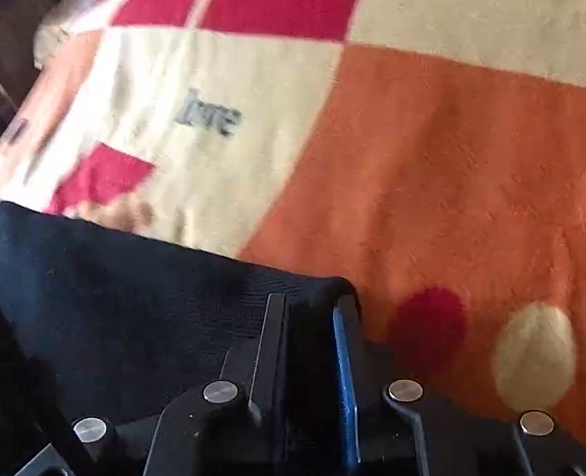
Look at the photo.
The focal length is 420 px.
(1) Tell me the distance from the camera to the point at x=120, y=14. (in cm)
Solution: ~33.2 cm
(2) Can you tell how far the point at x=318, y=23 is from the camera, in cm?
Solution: ~21.4 cm
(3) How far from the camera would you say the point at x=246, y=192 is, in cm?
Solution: ~20.4 cm
